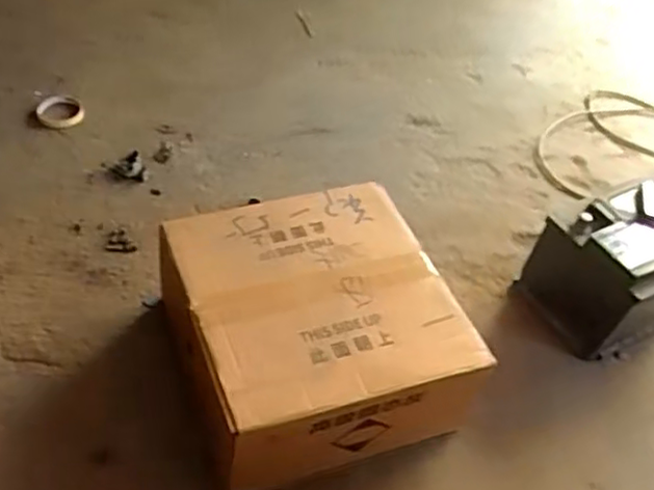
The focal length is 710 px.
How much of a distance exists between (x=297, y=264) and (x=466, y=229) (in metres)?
0.388

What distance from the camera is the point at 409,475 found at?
2.952ft

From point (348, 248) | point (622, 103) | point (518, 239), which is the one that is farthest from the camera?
point (622, 103)

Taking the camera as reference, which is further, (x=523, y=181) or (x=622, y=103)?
(x=622, y=103)

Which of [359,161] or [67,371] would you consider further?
[359,161]

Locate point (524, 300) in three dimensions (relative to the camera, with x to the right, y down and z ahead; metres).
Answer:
(0.296, 0.084, 1.118)

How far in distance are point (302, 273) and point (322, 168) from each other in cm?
38.9

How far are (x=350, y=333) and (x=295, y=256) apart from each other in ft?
0.426

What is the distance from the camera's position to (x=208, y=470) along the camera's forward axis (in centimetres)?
84.4

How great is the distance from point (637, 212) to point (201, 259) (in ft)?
1.938

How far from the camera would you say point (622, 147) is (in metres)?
1.371

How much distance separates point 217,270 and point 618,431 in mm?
578

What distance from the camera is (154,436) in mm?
856

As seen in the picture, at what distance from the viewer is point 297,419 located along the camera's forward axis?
776 mm

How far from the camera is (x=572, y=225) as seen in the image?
1.005 meters

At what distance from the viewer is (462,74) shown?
4.840ft

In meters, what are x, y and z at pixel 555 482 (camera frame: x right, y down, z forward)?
(0.286, 0.300, 0.947)

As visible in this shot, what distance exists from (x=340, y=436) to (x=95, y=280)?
0.457m

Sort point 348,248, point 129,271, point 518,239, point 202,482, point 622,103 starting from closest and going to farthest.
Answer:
1. point 202,482
2. point 348,248
3. point 129,271
4. point 518,239
5. point 622,103

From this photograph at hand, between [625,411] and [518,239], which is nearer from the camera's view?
[625,411]

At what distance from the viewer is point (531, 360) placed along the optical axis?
1063mm

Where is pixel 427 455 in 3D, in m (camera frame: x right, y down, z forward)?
(0.126, 0.267, 0.931)

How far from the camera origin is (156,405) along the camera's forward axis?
34.26 inches
